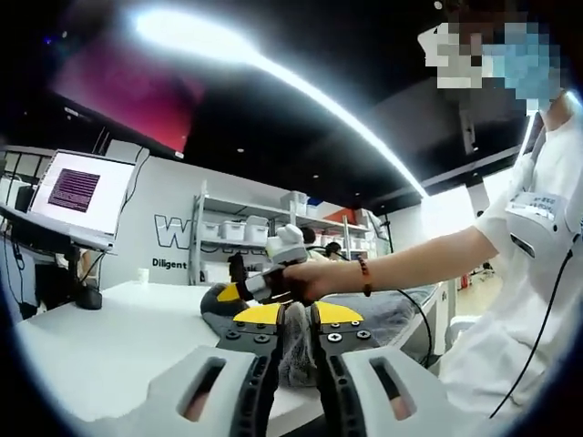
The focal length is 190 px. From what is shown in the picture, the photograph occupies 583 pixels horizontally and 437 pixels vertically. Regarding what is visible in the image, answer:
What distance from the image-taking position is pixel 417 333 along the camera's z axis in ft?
1.29

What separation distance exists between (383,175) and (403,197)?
170.9 cm

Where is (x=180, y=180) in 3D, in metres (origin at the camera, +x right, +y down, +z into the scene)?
(-1.814, -0.590, 2.652)

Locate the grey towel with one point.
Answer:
[387, 309]

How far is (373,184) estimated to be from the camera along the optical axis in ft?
14.09

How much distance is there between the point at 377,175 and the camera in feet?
12.83

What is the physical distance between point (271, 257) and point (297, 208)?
3.04m

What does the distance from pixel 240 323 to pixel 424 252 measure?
29.5 cm

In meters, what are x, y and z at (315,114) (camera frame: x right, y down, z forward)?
(0.281, -1.386, 2.309)

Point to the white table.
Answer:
[118, 337]

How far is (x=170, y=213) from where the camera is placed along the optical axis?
8.008ft

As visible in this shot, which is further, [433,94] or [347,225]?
[347,225]

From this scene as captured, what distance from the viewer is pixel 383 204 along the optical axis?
5.45 metres

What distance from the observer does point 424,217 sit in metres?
4.87

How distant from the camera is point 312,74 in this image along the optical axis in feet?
5.51

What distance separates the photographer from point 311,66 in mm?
1579

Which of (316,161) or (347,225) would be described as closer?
(316,161)

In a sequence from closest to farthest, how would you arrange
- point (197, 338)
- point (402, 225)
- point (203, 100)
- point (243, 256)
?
point (197, 338) < point (203, 100) < point (243, 256) < point (402, 225)

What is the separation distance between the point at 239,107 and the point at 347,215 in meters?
3.98
